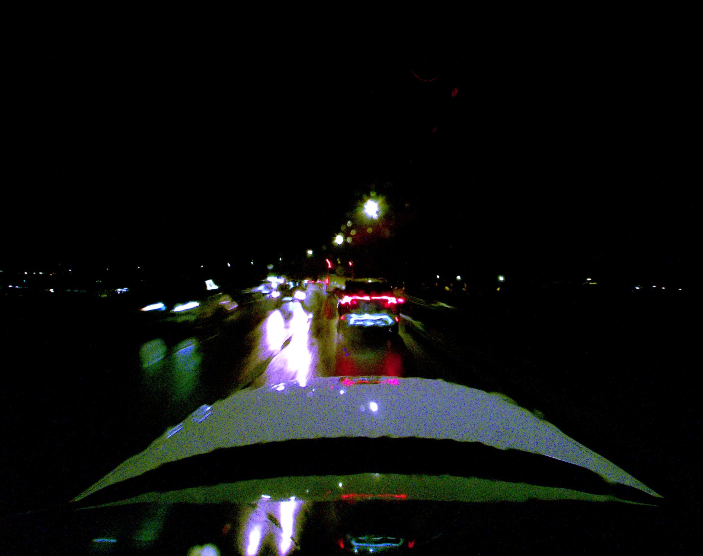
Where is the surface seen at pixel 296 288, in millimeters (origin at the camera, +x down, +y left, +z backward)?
(722, 3492, -15300)

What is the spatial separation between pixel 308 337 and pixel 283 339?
619 millimetres

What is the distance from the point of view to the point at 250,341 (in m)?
6.29

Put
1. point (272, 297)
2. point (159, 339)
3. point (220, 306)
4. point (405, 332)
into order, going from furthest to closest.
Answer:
point (272, 297), point (220, 306), point (159, 339), point (405, 332)

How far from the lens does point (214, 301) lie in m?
9.33

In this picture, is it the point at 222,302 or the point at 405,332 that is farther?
the point at 222,302

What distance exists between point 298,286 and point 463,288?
10.1 metres

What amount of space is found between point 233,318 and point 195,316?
6.86 feet

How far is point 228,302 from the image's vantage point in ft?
33.8

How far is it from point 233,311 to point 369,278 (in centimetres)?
685

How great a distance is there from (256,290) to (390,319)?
20575 millimetres

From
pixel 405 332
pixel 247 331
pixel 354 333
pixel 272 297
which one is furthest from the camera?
pixel 272 297

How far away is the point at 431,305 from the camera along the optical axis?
889 centimetres

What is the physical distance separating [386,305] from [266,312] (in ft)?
23.7

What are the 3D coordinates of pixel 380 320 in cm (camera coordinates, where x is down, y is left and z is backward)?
(103, -57, -630)

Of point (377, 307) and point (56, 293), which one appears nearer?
point (377, 307)

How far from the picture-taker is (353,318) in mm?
6323

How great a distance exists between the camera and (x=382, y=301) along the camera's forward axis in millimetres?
6452

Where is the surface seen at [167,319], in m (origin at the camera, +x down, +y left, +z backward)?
(1.33, 5.90, -8.22)

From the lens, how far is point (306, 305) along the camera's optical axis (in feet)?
48.4

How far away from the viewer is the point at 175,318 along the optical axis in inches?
325

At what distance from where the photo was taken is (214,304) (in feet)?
30.4
